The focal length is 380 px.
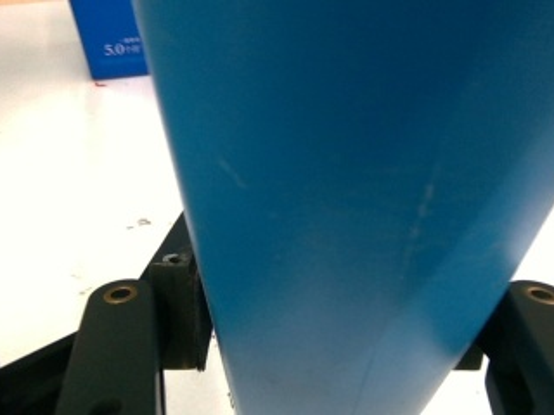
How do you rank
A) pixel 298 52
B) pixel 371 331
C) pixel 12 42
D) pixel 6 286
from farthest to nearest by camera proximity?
pixel 12 42
pixel 6 286
pixel 371 331
pixel 298 52

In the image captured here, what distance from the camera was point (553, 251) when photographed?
0.902 ft

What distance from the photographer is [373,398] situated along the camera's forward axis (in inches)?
2.98

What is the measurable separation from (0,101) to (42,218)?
163 millimetres

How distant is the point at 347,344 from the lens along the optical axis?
64 mm

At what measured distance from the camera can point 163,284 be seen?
0.256 feet

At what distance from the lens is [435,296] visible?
2.22 inches

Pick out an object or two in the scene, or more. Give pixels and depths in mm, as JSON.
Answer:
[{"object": "bottle", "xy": [373, 173], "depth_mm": 42}]

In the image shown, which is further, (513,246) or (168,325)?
(168,325)

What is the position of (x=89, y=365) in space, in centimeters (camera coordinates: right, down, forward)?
(-2.7, 2.3, 5.4)

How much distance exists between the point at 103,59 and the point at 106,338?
36.8 centimetres

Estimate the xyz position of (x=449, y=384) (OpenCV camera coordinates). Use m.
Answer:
(0.094, 0.097, 0.206)

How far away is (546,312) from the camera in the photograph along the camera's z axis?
0.067 meters

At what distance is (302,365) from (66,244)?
0.740ft

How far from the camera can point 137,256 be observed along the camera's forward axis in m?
0.243

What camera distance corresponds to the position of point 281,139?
0.135 feet

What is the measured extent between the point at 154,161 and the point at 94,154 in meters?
0.050

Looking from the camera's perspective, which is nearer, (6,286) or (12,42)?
(6,286)
